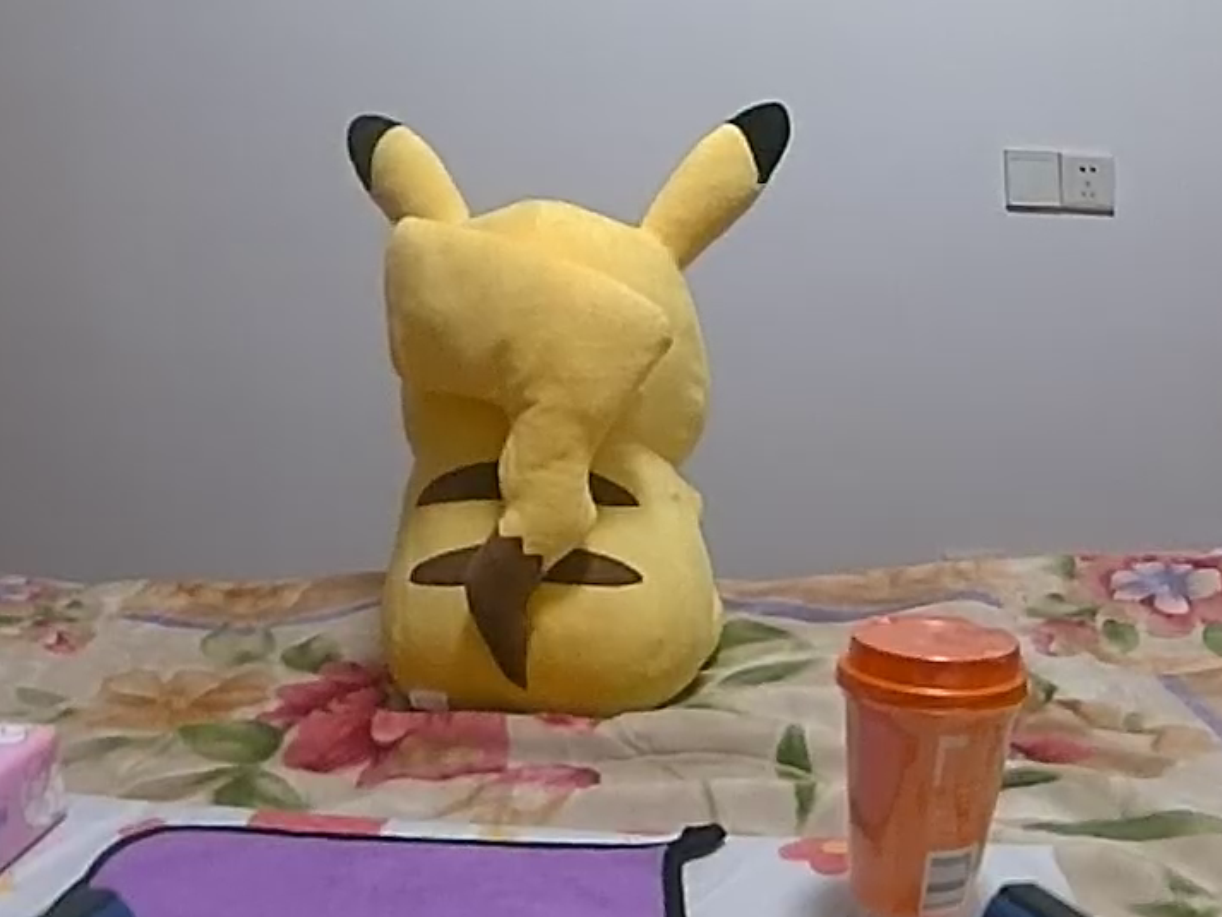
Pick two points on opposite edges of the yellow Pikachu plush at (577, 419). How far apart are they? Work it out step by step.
Real size ~ 36.0 cm
Opposite edges: (571, 207), (587, 714)
Size in pixels = sqrt((587 - 571)**2 + (714 - 207)**2) = 507 px
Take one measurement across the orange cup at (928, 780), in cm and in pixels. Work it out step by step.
Real size ~ 6.7 cm
Opposite edges: (847, 784), (1001, 777)
Size in pixels = sqrt((1001 - 847)**2 + (784 - 777)**2) = 154 px
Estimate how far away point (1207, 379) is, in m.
1.749
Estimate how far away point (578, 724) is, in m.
0.843
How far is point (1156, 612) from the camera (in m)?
1.026
